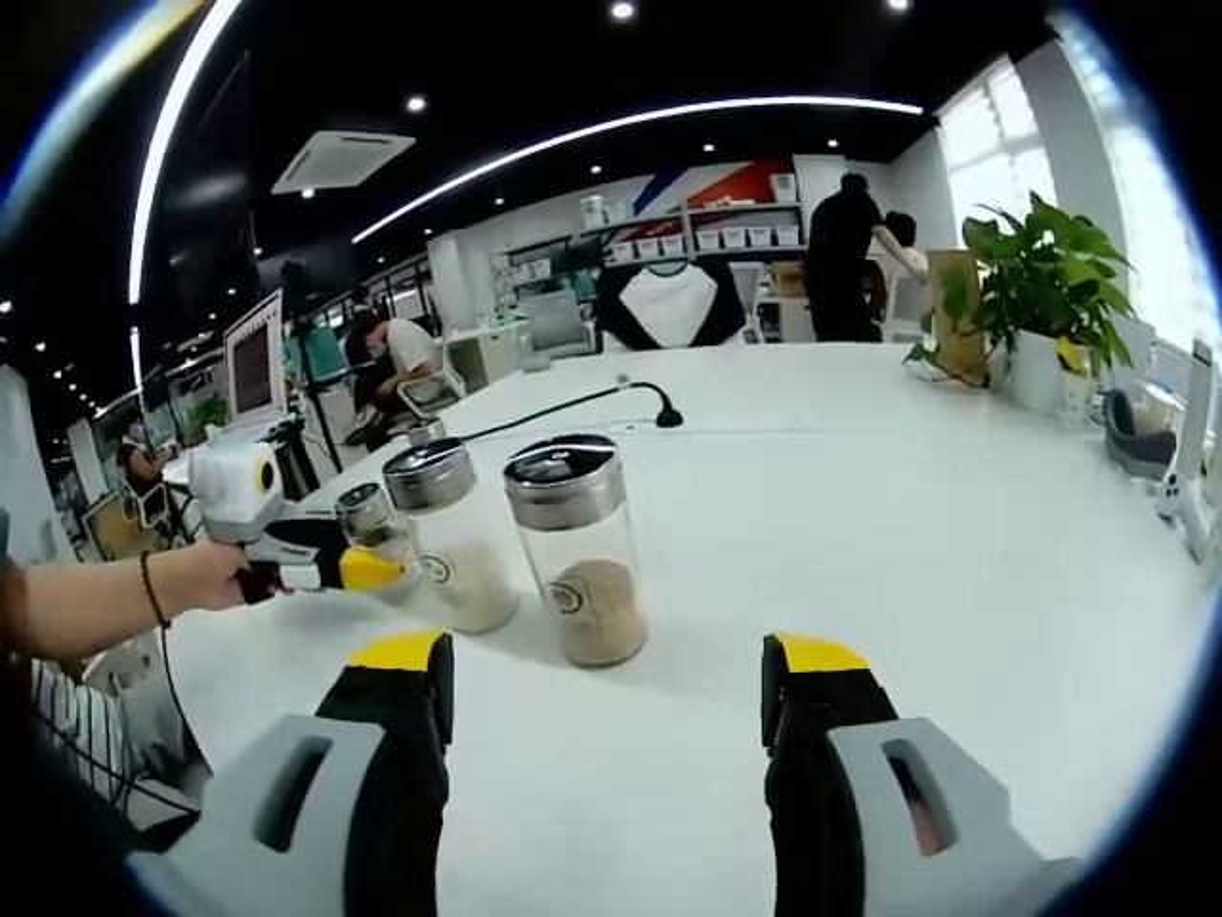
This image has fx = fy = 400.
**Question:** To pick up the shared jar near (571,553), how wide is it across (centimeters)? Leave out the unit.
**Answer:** 4.8

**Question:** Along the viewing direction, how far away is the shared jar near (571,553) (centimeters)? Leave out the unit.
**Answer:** 17.1

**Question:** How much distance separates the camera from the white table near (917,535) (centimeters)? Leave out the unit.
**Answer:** 24.0

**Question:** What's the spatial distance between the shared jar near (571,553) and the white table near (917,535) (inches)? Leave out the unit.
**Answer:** 10.4

